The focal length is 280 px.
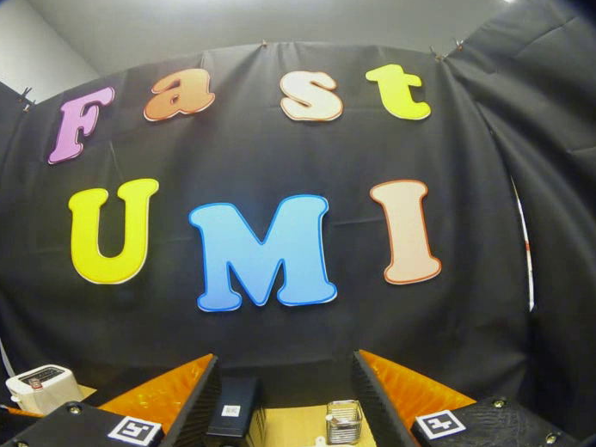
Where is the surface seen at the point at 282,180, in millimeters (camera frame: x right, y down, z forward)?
(-38, -126, 692)

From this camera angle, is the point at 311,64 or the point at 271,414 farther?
the point at 311,64

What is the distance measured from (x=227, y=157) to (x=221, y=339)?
0.532 m

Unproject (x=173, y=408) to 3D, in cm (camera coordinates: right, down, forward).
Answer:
(-5.0, 8.5, 7.9)

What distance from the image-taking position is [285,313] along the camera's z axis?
2.061 ft

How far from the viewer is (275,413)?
56.4 centimetres

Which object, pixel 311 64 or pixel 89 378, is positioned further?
pixel 311 64

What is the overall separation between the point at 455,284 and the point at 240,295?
585 mm

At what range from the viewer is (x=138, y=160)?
66.8 cm

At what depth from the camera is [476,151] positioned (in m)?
0.720

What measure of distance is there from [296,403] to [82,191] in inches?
36.52

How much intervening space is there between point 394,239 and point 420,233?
0.264 feet

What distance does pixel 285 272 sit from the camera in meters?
0.644

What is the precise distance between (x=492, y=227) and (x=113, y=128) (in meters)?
1.212

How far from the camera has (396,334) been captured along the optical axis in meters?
0.631

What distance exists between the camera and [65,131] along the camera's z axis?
66.8 cm

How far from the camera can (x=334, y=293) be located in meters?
0.640

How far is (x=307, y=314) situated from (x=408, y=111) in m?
0.765

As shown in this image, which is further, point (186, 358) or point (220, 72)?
point (220, 72)

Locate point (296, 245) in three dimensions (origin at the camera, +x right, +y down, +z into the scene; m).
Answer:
(-0.004, 0.059, 0.657)

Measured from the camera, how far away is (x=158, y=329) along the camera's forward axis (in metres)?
0.588
